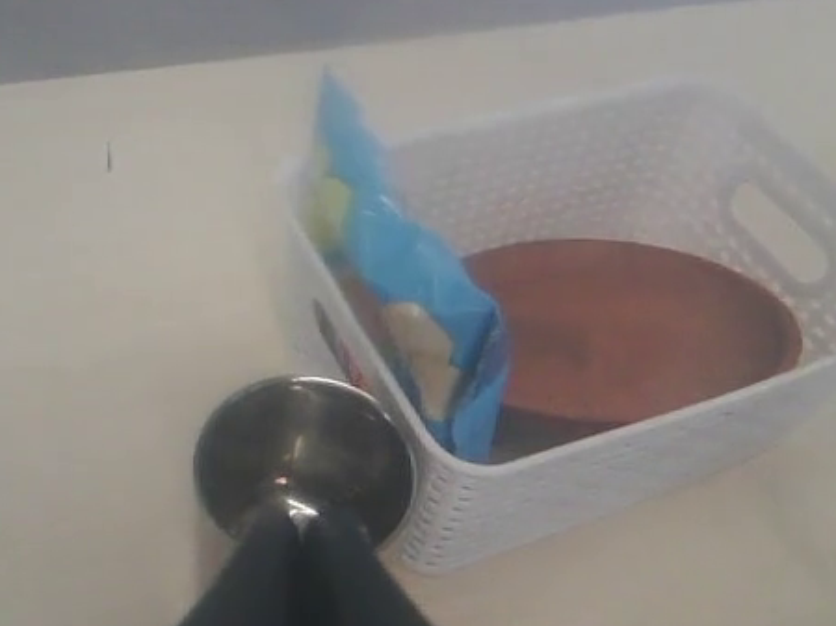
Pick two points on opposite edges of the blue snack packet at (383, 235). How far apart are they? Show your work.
Real size ≈ 12.1 cm
Edges: (316, 124), (495, 422)
Size in the image = √((495 − 316)² + (422 − 124)²) = 348 px
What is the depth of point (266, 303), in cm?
43.7
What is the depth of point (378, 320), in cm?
29.4
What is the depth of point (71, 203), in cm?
47.3
